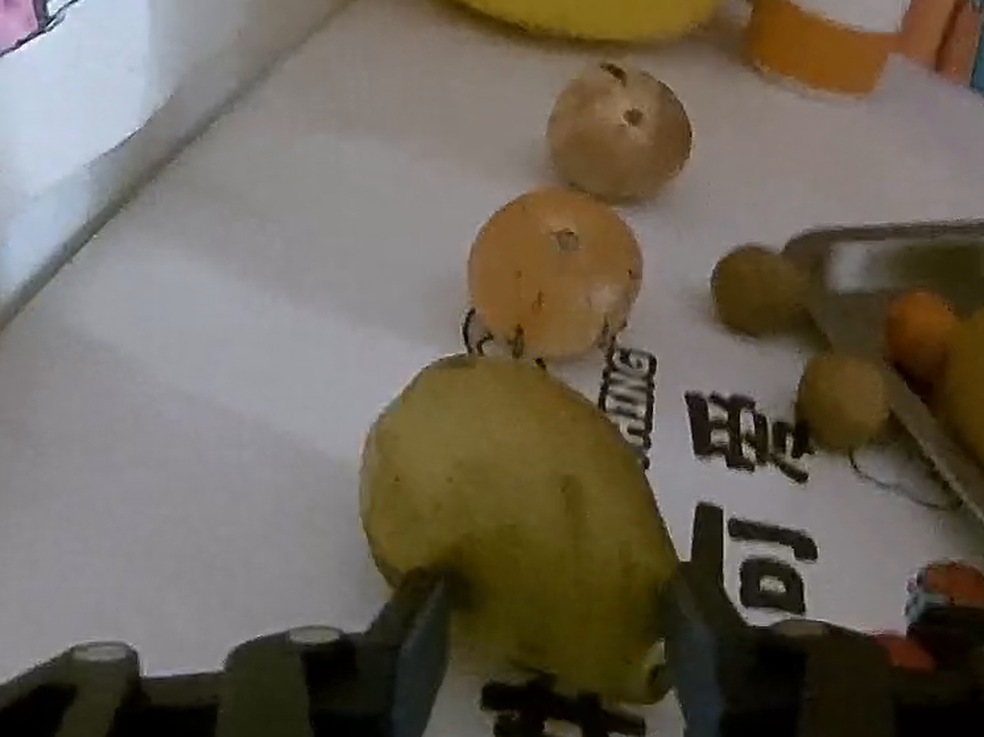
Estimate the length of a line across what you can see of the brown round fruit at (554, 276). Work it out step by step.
True size ≈ 4.6 cm
Edges: (473, 244), (630, 306)
Size in pixels = sqrt((630 - 473)^2 + (306 - 244)^2) = 169 px
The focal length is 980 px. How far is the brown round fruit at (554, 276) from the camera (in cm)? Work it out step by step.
Depth = focal length * true size / size in pixels = 980 * 4.6 / 169 = 26.7 cm
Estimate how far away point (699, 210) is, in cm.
36.4
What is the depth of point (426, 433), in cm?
17.3
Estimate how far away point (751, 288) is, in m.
0.29
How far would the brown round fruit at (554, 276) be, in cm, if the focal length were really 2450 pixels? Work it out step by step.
Depth = focal length * true size / size in pixels = 2450 * 4.6 / 169 = 66.7 cm
